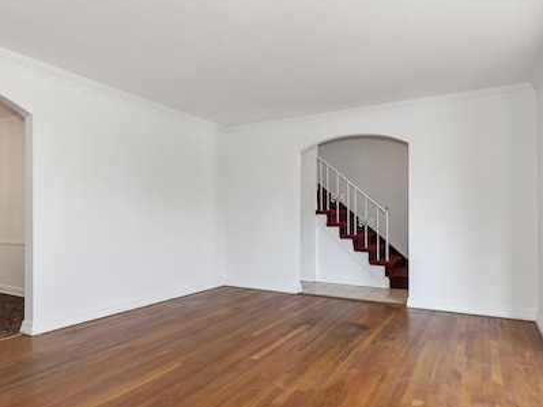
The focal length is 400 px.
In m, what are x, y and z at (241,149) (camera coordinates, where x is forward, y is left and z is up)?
(7.38, 0.58, 0.99)

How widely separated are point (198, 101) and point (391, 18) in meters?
3.05

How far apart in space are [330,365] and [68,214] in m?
3.29

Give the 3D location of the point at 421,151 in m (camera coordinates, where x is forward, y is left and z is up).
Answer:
(6.04, -2.06, 0.72)

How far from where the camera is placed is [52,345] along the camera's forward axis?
3.71m

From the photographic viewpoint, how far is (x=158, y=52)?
4.04m

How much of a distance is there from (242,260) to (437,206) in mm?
3271

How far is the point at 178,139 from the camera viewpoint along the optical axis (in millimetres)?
6472

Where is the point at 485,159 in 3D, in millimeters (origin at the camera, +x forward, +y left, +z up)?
(5702, -2737, 557)

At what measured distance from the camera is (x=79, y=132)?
15.3 feet

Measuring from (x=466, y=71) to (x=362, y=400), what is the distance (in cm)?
389

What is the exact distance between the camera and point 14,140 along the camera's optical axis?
20.5 feet

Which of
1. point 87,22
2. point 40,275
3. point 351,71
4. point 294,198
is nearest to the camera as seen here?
point 87,22

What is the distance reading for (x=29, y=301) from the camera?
4028 millimetres

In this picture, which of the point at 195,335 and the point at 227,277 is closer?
the point at 195,335

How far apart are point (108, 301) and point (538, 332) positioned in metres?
5.05

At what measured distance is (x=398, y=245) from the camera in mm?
8474

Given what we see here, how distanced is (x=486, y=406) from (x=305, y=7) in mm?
3190

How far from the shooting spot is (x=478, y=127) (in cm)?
576

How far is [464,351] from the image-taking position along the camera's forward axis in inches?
160

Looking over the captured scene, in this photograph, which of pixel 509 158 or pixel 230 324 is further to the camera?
pixel 509 158

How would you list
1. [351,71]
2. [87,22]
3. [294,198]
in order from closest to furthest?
[87,22]
[351,71]
[294,198]
